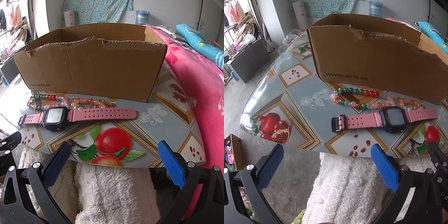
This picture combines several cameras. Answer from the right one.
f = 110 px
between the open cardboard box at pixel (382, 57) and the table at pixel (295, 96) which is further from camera Probably the table.
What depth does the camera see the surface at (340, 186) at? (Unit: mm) Close to 121mm.
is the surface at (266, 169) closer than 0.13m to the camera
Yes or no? Yes
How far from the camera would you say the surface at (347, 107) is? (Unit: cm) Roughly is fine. Close to 18cm.
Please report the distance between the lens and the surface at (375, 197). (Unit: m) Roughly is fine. It's about 0.11m away.
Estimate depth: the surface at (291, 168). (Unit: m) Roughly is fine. Around 0.57m.
